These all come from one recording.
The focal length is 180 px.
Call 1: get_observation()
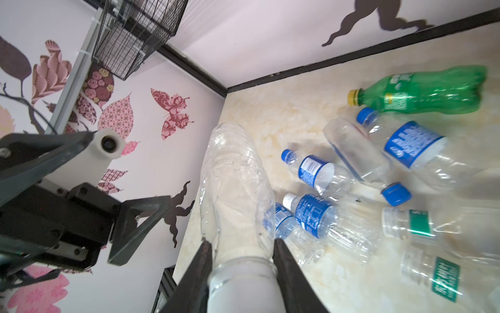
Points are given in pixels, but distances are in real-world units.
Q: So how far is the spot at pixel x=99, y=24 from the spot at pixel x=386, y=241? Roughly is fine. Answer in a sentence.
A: Measured point to point, the spot at pixel x=99, y=24 and the spot at pixel x=386, y=241 are 32 inches apart.
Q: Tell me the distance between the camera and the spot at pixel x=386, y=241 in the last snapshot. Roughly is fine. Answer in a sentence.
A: The spot at pixel x=386, y=241 in the last snapshot sits 11 inches from the camera.
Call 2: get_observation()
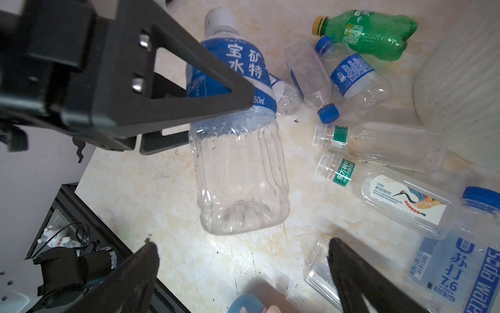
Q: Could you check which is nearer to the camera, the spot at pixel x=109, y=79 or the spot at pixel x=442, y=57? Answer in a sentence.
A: In this photo, of the spot at pixel x=109, y=79 and the spot at pixel x=442, y=57, the one closer to the camera is the spot at pixel x=109, y=79.
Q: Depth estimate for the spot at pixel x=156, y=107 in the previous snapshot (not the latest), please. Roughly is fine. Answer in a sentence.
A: The picture puts the spot at pixel x=156, y=107 in the previous snapshot (not the latest) at a depth of 25 inches.
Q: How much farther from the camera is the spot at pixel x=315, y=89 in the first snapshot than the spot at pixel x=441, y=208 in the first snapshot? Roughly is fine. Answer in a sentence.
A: The range offset of the spot at pixel x=315, y=89 in the first snapshot beyond the spot at pixel x=441, y=208 in the first snapshot is 8 inches.
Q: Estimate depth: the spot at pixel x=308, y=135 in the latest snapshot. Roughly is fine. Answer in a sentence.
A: Measured from the camera, the spot at pixel x=308, y=135 in the latest snapshot is 13 inches away.
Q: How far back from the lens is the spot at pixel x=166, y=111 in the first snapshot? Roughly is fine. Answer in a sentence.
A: Looking through the camera, the spot at pixel x=166, y=111 in the first snapshot is about 26 inches away.
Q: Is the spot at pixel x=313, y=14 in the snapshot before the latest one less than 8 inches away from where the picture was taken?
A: No
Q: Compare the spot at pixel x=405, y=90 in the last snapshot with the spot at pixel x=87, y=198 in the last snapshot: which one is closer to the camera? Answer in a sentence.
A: Between the spot at pixel x=87, y=198 in the last snapshot and the spot at pixel x=405, y=90 in the last snapshot, the nearer to the camera turns out to be the spot at pixel x=405, y=90 in the last snapshot.
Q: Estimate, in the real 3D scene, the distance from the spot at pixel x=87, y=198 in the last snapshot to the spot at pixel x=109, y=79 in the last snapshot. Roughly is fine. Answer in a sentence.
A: In the real scene, the spot at pixel x=87, y=198 in the last snapshot and the spot at pixel x=109, y=79 in the last snapshot are separated by 24 inches, point to point.
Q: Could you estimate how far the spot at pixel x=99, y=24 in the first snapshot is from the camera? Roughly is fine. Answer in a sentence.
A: The spot at pixel x=99, y=24 in the first snapshot sits 19 inches from the camera.
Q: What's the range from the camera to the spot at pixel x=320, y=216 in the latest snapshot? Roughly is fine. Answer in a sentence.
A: Measured from the camera, the spot at pixel x=320, y=216 in the latest snapshot is 12 inches away.
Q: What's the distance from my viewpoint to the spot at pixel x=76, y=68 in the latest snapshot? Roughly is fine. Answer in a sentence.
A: The camera is separated from the spot at pixel x=76, y=68 in the latest snapshot by 3 inches.
